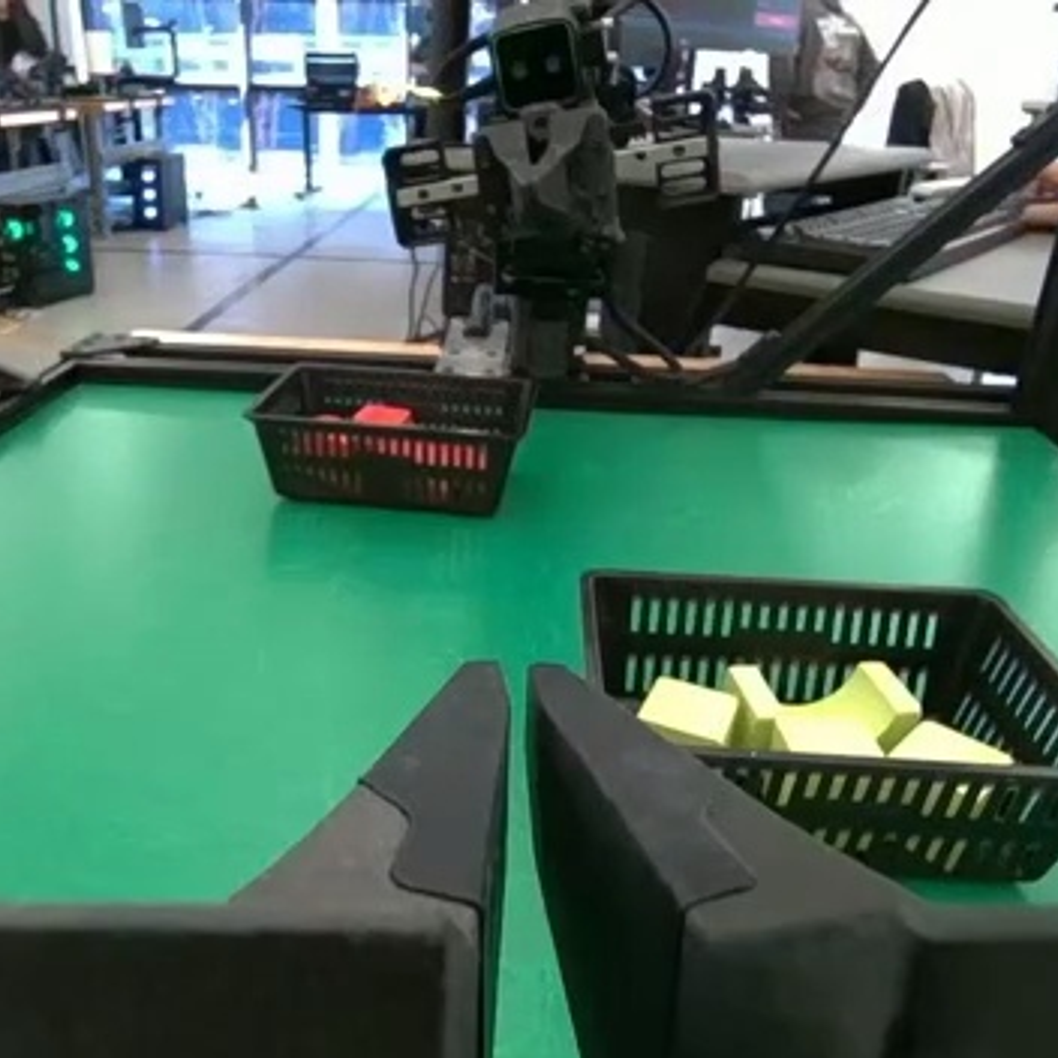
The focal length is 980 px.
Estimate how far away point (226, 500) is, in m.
0.560
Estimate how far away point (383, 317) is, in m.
3.591
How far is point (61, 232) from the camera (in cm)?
418.3
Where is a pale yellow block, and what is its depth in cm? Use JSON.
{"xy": [683, 707], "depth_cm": 33.0}
